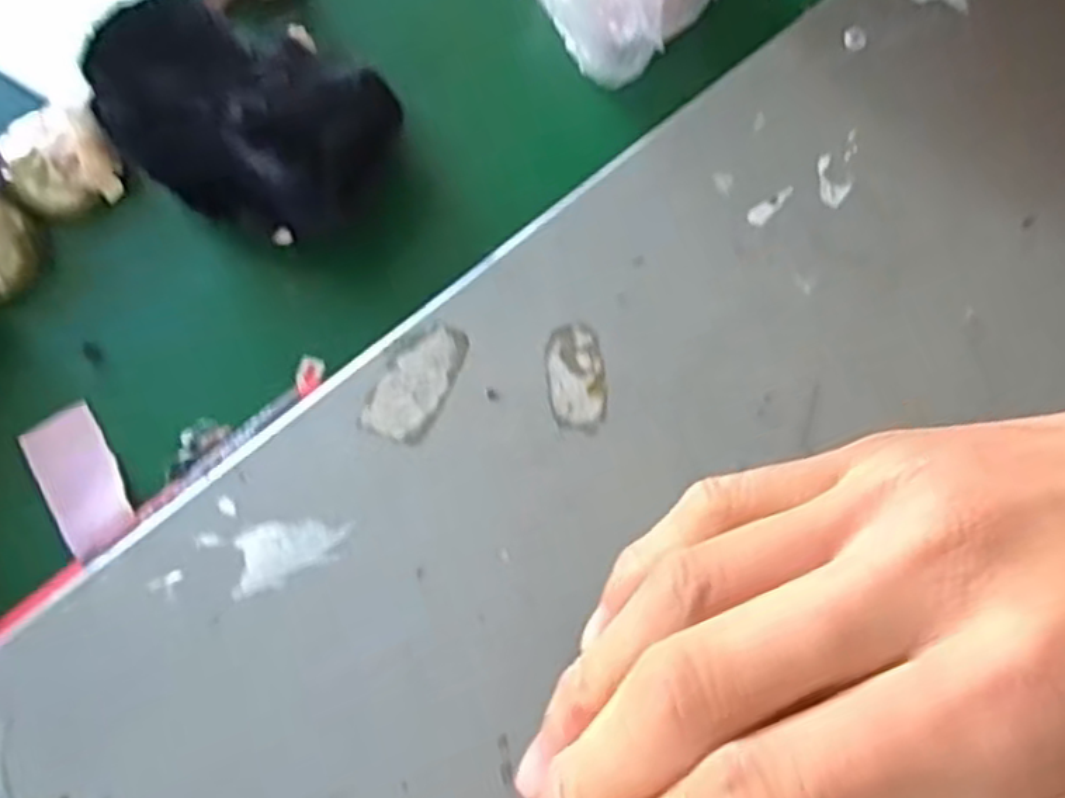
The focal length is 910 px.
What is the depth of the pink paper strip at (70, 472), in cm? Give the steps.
Edge pixels: (51, 417), (110, 543)
True size ≈ 5.5 cm
Size in pixels = √((110 - 51)² + (543 - 417)²) = 139 px
Distance = focal length · true size / size in pixels = 910 · 5.5 / 139 = 36.0 cm
